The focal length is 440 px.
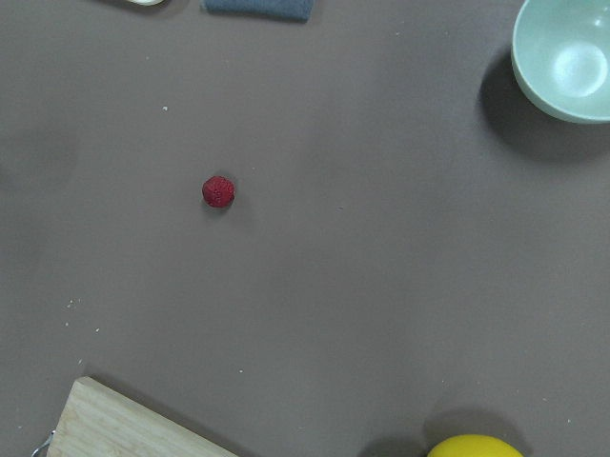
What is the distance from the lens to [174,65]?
483mm

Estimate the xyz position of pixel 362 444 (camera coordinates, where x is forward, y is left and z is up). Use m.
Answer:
(0.405, -0.052, -0.200)

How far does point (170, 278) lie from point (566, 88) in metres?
0.420

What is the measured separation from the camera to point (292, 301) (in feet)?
1.415

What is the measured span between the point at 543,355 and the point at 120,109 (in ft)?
1.614

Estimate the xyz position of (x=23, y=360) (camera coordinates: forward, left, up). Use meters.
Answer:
(0.485, 0.312, -0.147)

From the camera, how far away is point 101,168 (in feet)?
1.603

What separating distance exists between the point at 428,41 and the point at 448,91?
0.055 meters

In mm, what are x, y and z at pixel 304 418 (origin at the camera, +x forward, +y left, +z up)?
(418, 2, -182)

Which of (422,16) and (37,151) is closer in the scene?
(422,16)

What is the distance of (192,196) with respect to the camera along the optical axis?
46.4cm

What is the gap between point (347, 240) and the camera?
16.79 inches

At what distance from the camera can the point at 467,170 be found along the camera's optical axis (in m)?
0.411

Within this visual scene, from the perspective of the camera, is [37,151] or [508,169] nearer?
[508,169]

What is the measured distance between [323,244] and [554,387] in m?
0.237

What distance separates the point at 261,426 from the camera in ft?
1.395

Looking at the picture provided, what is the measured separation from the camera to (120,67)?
1.630 feet

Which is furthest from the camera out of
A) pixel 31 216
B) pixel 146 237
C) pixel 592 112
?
pixel 31 216

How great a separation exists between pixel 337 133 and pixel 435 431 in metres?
0.292

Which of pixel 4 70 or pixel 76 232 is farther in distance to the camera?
pixel 4 70

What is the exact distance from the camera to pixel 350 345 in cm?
41.6

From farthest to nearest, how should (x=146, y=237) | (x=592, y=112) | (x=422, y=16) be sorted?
(x=146, y=237) > (x=422, y=16) > (x=592, y=112)

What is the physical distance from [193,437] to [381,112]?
366mm
